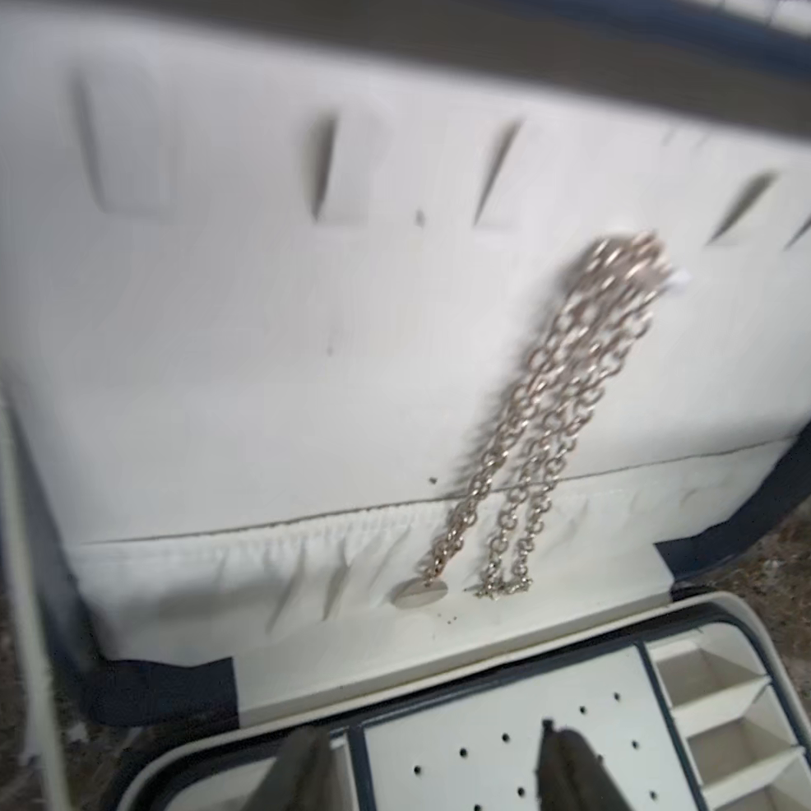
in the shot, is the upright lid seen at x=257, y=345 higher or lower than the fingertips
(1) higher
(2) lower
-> (1) higher
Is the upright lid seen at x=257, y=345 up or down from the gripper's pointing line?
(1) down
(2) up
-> (2) up
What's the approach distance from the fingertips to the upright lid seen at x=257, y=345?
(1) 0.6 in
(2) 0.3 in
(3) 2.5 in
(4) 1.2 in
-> (4) 1.2 in
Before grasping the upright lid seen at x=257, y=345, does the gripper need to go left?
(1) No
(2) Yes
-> (2) Yes
